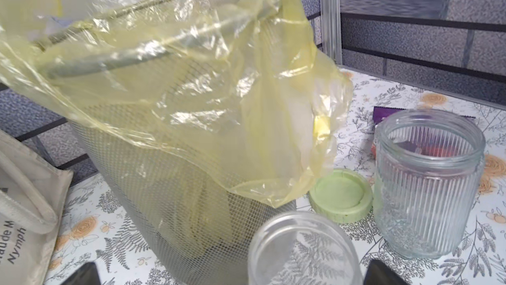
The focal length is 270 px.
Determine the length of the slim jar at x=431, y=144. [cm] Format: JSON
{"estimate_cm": 13.5}

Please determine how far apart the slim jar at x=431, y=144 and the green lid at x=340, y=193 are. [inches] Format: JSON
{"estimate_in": 5.2}

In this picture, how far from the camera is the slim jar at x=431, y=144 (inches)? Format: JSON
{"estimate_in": 10.2}

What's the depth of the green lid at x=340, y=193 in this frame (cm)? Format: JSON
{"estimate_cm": 36.3}

